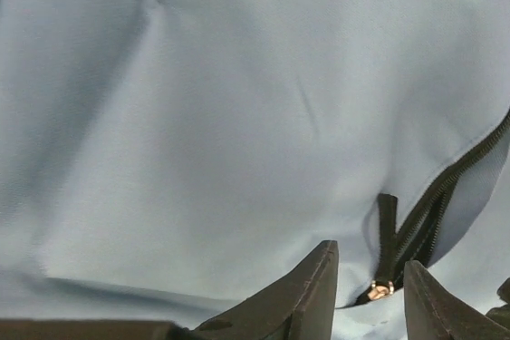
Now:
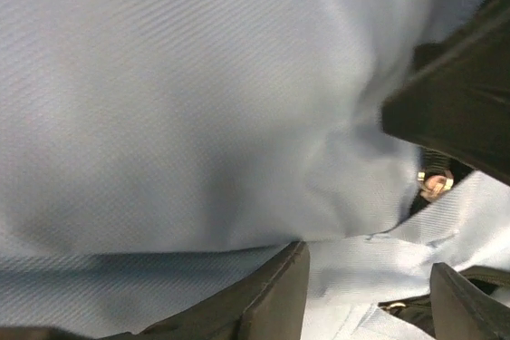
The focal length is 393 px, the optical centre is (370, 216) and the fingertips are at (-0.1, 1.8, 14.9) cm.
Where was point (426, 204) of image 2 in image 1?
[368, 301]
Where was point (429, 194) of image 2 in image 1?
[374, 296]
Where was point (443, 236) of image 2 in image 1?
[380, 321]
